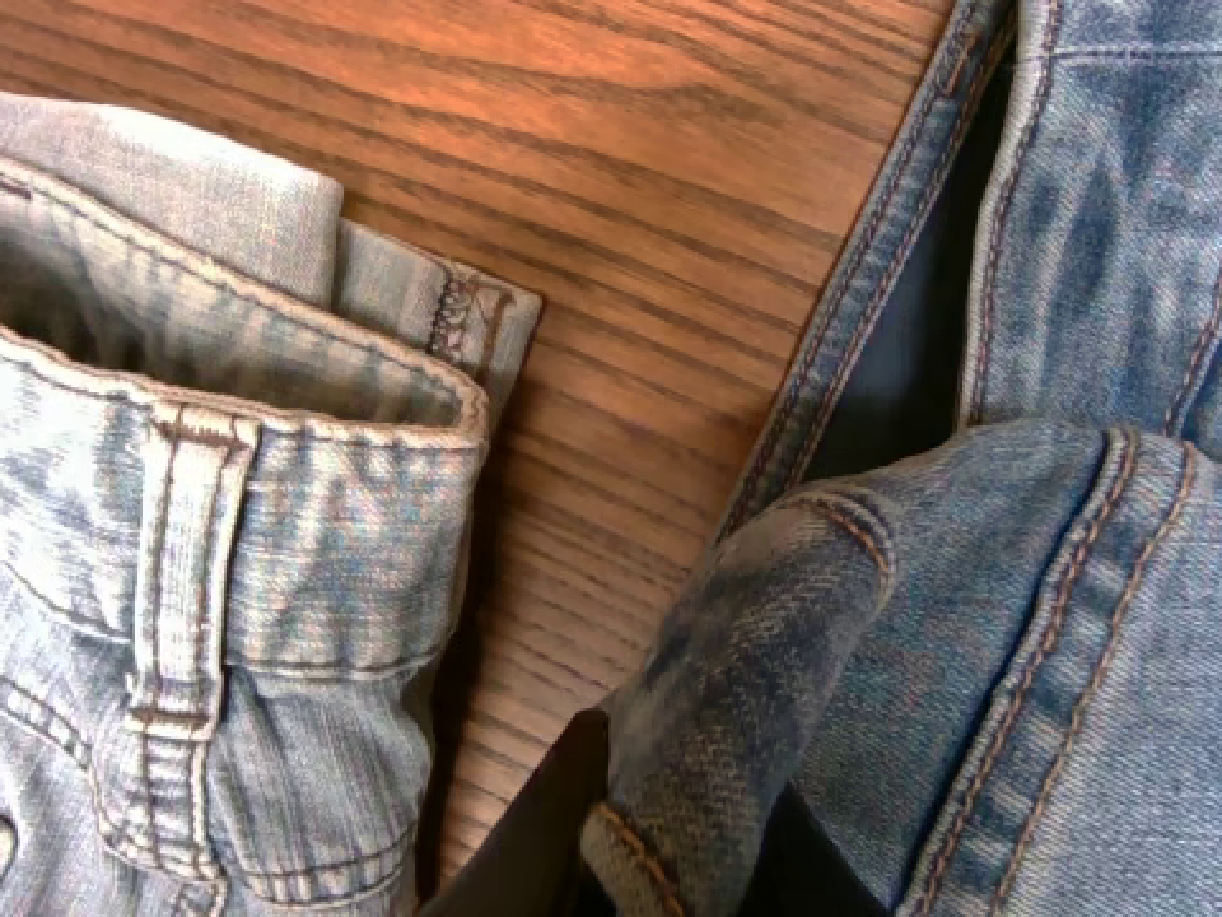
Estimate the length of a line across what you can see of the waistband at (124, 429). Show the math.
True size ~ 6.0 cm
Edge pixels: (43, 603), (206, 257)
Size in pixels = sqrt((206 - 43)**2 + (603 - 257)**2) = 382 px
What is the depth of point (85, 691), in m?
0.121
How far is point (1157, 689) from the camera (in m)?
0.127
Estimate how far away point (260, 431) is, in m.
0.109
